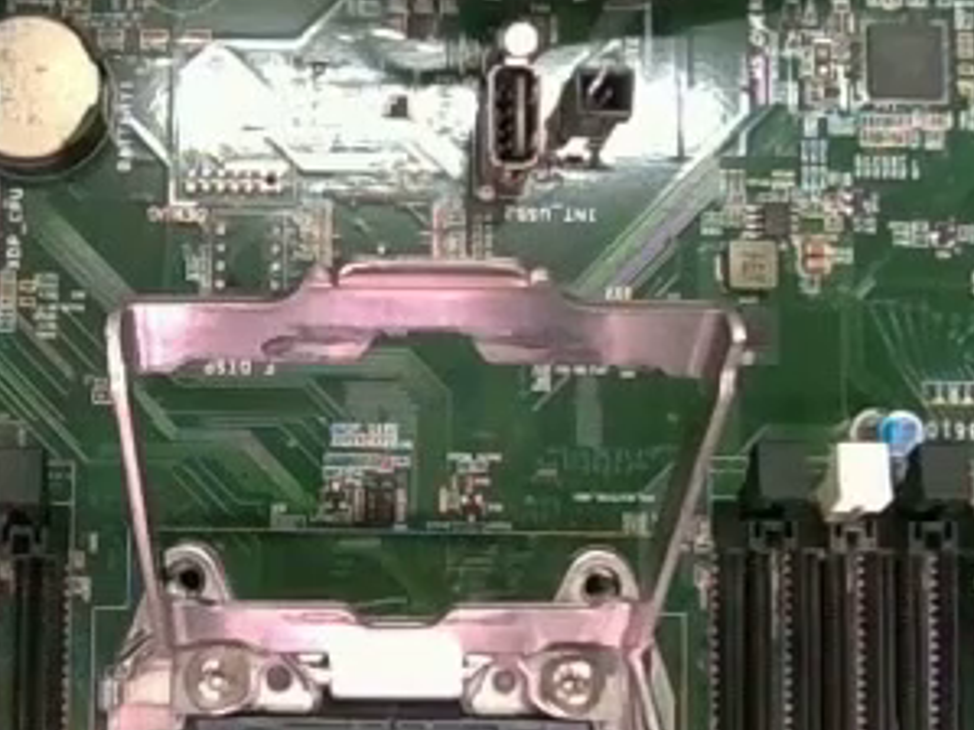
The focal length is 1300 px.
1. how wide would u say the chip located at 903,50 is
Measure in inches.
Maybe 0.5 inches.
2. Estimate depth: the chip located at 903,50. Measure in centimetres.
I'd estimate 18.2 centimetres.
